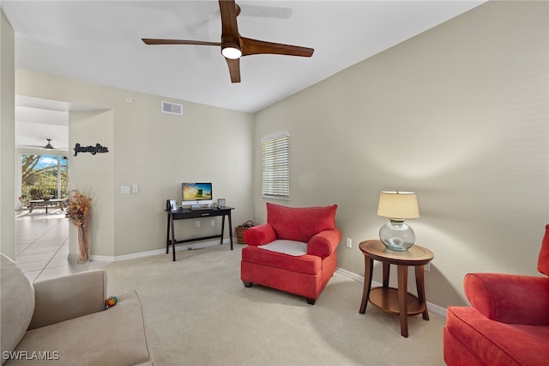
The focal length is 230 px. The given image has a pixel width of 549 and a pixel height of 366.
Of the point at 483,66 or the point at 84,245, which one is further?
the point at 84,245

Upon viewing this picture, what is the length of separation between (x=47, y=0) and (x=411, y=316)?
4.14 meters

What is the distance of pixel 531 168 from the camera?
1.71m

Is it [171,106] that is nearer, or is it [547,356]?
[547,356]

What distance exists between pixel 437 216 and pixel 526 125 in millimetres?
944

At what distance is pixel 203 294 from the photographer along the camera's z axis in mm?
2586

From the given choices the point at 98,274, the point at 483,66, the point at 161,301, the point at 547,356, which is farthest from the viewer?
the point at 161,301

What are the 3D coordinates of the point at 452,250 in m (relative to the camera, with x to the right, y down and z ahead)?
(1.60, 0.61, 2.10)

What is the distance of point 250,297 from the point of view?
99.1 inches

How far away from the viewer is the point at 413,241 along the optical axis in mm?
2066

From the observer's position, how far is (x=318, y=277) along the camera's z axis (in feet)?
7.82

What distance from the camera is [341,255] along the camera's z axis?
3.16m

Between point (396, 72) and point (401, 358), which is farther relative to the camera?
point (396, 72)

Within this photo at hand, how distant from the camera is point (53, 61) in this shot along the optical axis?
9.38 feet

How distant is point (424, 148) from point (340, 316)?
1.82 metres

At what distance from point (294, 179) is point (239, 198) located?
1.48m

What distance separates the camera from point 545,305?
1305 millimetres

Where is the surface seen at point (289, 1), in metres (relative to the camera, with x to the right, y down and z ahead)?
(0.12, -1.48, 1.90)

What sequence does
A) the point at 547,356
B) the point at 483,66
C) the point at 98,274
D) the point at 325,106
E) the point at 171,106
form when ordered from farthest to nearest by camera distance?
the point at 171,106
the point at 325,106
the point at 483,66
the point at 98,274
the point at 547,356

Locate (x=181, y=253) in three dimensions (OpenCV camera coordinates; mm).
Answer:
(-1611, 1210, 4043)

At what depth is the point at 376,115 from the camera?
276cm

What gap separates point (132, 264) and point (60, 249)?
1860mm

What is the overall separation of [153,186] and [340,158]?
3.12 meters
